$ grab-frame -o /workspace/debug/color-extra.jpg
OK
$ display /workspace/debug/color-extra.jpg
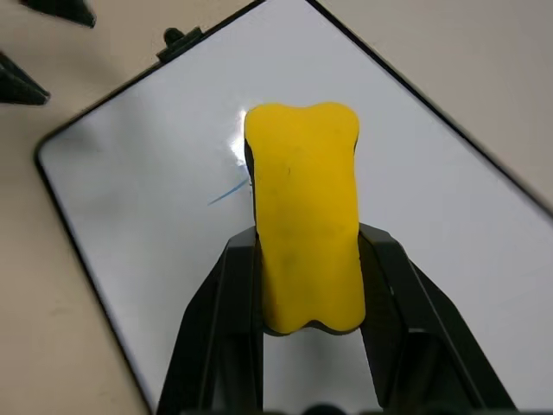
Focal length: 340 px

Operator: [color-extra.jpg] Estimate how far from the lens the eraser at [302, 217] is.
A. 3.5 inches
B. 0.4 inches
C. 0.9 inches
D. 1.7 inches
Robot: A.
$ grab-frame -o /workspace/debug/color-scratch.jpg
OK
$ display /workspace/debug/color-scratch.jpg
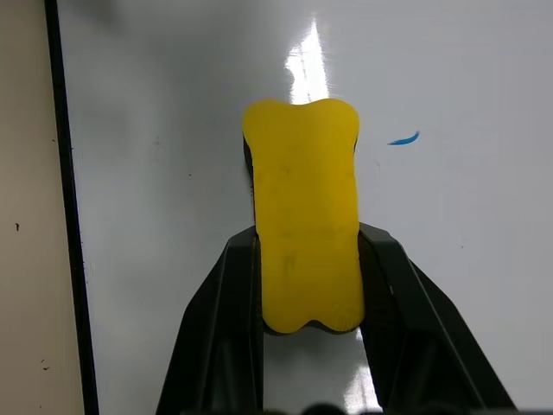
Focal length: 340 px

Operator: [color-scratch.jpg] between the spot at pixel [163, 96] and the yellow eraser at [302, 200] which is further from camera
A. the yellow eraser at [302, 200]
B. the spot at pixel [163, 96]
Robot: B.
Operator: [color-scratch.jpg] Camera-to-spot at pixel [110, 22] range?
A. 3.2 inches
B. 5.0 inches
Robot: B.
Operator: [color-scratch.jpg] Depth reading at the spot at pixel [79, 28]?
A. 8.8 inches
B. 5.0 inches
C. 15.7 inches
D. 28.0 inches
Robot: B.
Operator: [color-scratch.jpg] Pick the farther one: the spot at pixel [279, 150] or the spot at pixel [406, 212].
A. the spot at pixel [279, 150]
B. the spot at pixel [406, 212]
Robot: B.
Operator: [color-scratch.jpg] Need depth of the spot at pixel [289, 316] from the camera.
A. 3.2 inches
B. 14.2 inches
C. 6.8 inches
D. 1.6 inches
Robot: A.
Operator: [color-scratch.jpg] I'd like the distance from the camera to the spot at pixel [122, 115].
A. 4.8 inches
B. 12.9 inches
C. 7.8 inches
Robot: A.
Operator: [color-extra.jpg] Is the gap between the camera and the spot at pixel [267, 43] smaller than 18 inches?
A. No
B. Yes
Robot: B.
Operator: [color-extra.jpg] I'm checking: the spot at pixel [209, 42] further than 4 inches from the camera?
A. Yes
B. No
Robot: A.
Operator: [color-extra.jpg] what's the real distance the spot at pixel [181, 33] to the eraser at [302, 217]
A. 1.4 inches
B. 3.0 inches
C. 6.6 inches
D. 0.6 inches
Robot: C.
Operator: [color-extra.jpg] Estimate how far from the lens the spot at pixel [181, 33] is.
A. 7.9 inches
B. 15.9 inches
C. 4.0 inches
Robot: A.
